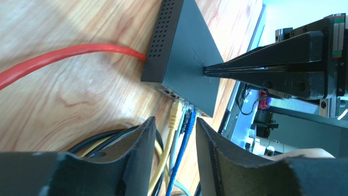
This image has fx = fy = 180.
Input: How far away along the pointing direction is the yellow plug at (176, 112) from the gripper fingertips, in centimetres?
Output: ~3.1 centimetres
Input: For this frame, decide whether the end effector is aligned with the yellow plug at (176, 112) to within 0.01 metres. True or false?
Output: false
